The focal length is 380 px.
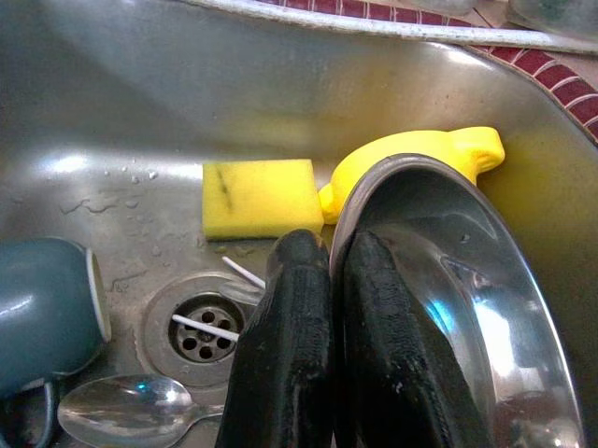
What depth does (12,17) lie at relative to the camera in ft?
0.732

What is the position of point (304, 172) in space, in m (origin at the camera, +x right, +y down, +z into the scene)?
(0.001, -0.040, 0.295)

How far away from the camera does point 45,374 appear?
0.543 feet

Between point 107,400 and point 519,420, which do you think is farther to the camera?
point 107,400

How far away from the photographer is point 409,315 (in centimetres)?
6.5

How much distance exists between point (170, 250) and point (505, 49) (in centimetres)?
26.3

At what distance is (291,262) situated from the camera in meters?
0.079

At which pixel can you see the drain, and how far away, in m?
[199,335], 0.241 m

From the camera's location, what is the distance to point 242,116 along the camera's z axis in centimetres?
28.1

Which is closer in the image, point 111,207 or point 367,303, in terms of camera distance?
point 367,303

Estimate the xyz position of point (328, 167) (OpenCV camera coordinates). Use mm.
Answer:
(21, -46, 308)

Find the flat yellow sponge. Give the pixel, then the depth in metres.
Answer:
(259, 197), 0.283 metres

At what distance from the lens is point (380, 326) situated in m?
0.064

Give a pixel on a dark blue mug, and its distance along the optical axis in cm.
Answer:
(43, 313), 16.3 cm

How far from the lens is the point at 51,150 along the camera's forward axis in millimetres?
275

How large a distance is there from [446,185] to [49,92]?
26.1 centimetres

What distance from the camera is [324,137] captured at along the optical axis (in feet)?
0.964

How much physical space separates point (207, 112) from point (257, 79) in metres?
0.046

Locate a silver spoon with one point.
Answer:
(126,411)
